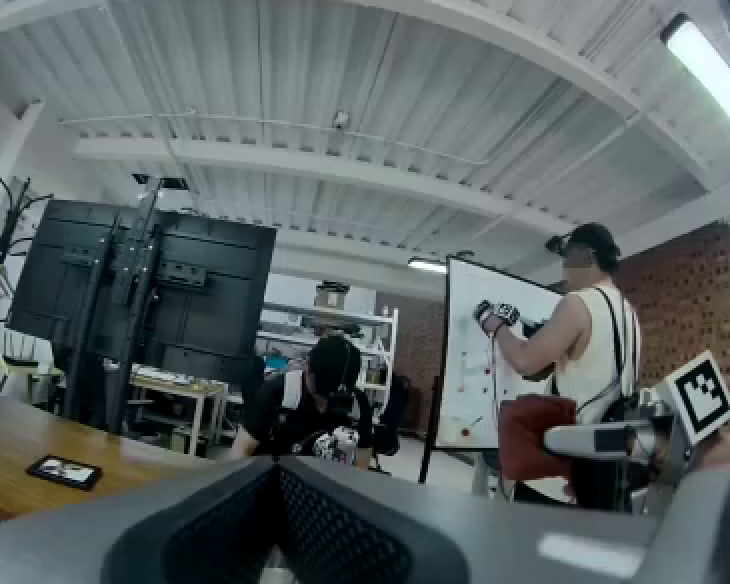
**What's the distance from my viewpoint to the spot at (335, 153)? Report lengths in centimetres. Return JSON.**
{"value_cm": 258.0}

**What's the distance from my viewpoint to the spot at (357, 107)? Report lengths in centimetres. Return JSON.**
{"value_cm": 208.5}

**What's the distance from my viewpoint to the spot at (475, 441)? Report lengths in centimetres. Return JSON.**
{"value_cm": 131.3}

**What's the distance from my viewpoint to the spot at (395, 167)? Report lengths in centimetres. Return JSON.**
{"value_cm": 274.7}

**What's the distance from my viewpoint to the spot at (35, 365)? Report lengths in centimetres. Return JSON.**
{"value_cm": 131.0}

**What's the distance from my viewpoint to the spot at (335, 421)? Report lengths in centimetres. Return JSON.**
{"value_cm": 118.4}

